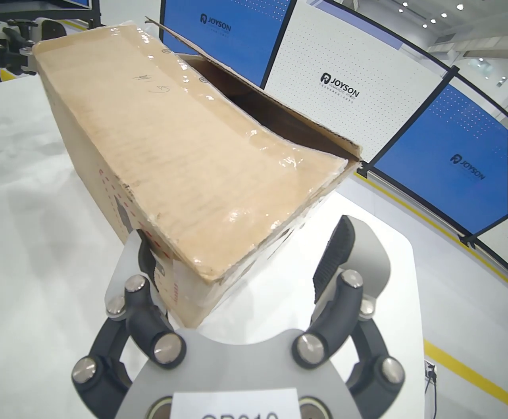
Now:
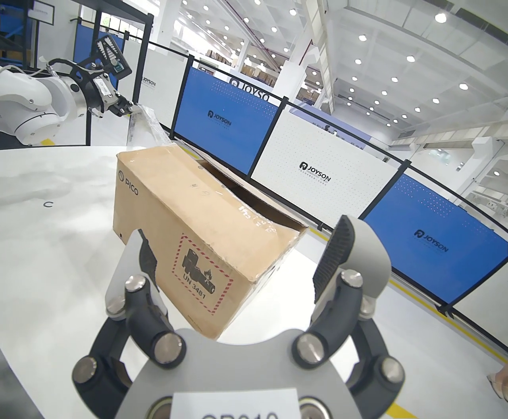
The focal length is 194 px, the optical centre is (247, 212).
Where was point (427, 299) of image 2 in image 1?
[451, 229]
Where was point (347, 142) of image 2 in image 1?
[381, 46]
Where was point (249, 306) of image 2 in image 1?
[273, 263]
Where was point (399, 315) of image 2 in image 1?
[420, 243]
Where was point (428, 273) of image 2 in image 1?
[455, 201]
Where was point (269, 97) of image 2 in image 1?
out of view
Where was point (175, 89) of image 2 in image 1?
out of view
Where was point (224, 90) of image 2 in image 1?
out of view
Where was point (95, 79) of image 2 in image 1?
out of view
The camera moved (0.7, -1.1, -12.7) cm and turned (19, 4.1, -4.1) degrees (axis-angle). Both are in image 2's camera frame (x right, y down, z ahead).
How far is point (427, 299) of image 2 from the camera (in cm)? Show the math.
Same point in image 1: (451, 229)
Lens distortion: too large to triangulate
Depth by eye ≈ 218.0 cm
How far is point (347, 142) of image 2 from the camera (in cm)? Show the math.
Same point in image 1: (381, 46)
Lens distortion: too large to triangulate
Depth by eye ≈ 209.6 cm
